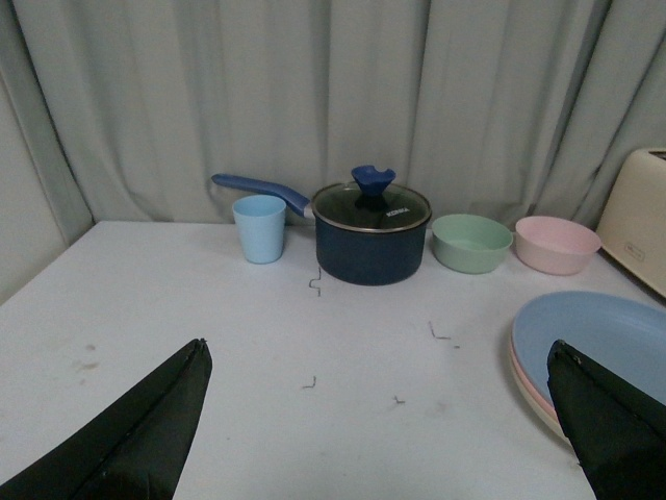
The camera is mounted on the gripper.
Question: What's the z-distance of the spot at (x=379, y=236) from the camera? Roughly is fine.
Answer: 535 millimetres

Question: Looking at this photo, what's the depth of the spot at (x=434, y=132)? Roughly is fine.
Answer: 601 millimetres

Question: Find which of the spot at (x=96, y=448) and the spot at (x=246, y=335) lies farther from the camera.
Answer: the spot at (x=246, y=335)

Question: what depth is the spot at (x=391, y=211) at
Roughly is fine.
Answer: 565 millimetres

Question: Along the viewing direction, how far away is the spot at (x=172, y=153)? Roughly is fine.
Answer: 639 millimetres

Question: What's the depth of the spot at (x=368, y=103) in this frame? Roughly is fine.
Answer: 585 millimetres

